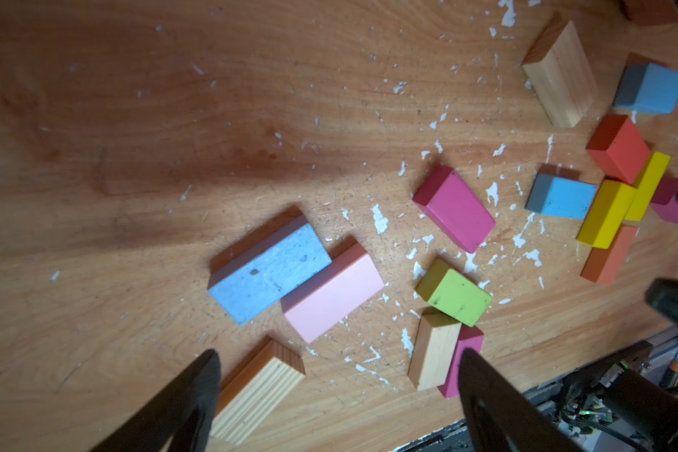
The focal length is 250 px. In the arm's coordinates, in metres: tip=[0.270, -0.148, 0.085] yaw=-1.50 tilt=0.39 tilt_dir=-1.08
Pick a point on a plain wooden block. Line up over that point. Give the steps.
Plain wooden block: pixel (556, 66)
Spot straight below the gripper: (303, 284)
Offset right in the picture ≈ 0.166 m
Offset up in the picture ≈ 0.114 m
Picture right, in the arm's axes = (cos(yaw), sin(yaw)) = (cos(-1.50), sin(-1.50)) = (0.071, -0.997)
Picture up, in the arm's axes = (-sin(yaw), cos(yaw)) = (0.997, 0.071)
Move = offset right × picture right + offset up × picture up = 0.166 × (0.071, -0.997) + 0.114 × (0.997, 0.071) = (0.125, -0.157) m
Goal = tip + move = (0.270, -0.148) + (0.125, -0.157) = (0.395, -0.305) m
Distance to move = √(0.125² + (-0.157)²) = 0.201 m
Lined up already (within 0.02 m)? 0.201 ≥ 0.02, so no
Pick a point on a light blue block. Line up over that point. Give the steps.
Light blue block: pixel (267, 272)
Spot straight below the gripper: (303, 284)
Offset right in the picture ≈ -0.019 m
Offset up in the picture ≈ 0.011 m
Picture right, in the arm's axes = (cos(yaw), sin(yaw)) = (cos(-1.50), sin(-1.50)) = (0.071, -0.997)
Picture up, in the arm's axes = (-sin(yaw), cos(yaw)) = (0.997, 0.071)
Move = offset right × picture right + offset up × picture up = -0.019 × (0.071, -0.997) + 0.011 × (0.997, 0.071) = (0.010, 0.020) m
Goal = tip + move = (0.270, -0.148) + (0.010, 0.020) = (0.280, -0.128) m
Distance to move = √(0.010² + 0.020²) = 0.022 m
Lined up already (within 0.02 m)? 0.022 ≥ 0.02, so no
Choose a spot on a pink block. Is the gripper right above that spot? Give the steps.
Pink block: pixel (343, 286)
Spot straight below the gripper: (303, 284)
Offset right in the picture ≈ 0.023 m
Offset up in the picture ≈ -0.006 m
Picture right, in the arm's axes = (cos(yaw), sin(yaw)) = (cos(-1.50), sin(-1.50)) = (0.071, -0.997)
Picture up, in the arm's axes = (-sin(yaw), cos(yaw)) = (0.997, 0.071)
Move = offset right × picture right + offset up × picture up = 0.023 × (0.071, -0.997) + (-0.006) × (0.997, 0.071) = (-0.004, -0.023) m
Goal = tip + move = (0.270, -0.148) + (-0.004, -0.023) = (0.266, -0.171) m
Distance to move = √((-0.004)² + (-0.023)²) = 0.023 m
Lined up (within 0.02 m)? 0.023 ≥ 0.02, so no
